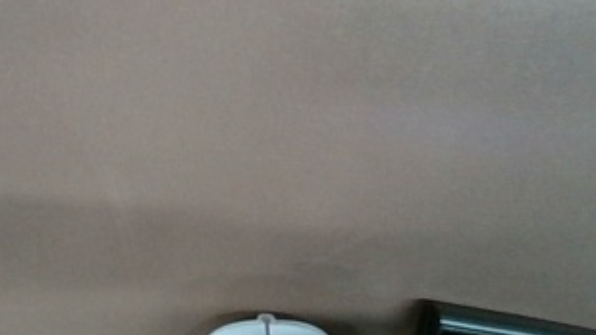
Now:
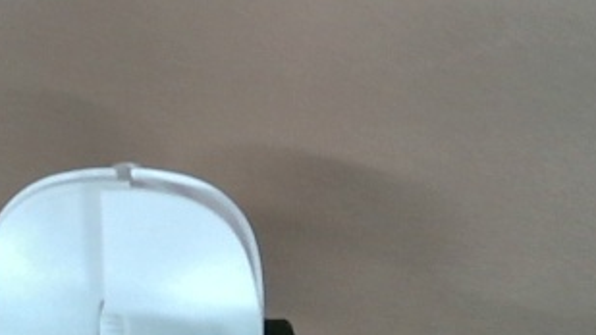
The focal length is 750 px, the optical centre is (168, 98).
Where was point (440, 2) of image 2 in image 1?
[323, 222]
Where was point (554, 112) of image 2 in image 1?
[408, 280]
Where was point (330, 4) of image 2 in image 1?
[251, 233]
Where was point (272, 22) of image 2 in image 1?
[214, 250]
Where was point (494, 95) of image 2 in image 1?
[368, 275]
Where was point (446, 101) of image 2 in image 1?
[338, 284]
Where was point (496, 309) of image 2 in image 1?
out of view
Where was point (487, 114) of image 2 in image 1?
[366, 288]
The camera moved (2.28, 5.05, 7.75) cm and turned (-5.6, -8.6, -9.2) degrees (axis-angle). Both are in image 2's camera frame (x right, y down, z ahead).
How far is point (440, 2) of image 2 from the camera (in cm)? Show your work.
In image 1: (323, 222)
Lens distortion: small
Without the rotation = (323, 222) rotated by (5.6, 8.6, 9.2) degrees = (425, 184)
Shift in y = 184 - 2 = 182 px
Pixels from centre = 184 - 98 = 86 px
Depth = (focal length * move down - pixels from centre * move ahead) / shift = (750 * 5.05 - 86 * 7.75) / 182 = (3787.5 - 666.5) / 182 = 3121 / 182 = 17.1 cm
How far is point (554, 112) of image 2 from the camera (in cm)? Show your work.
In image 1: (408, 280)
Lens distortion: small
Without the rotation = (408, 280) rotated by (5.6, 8.6, 9.2) degrees = (504, 259)
Shift in y = 259 - 112 = 147 px
Pixels from centre = 259 - 98 = 161 px
Depth = (focal length * move down - pixels from centre * move ahead) / shift = (750 * 5.05 - 161 * 7.75) / 147 = (3787.5 - 1247.75) / 147 = 2539.75 / 147 = 17.3 cm
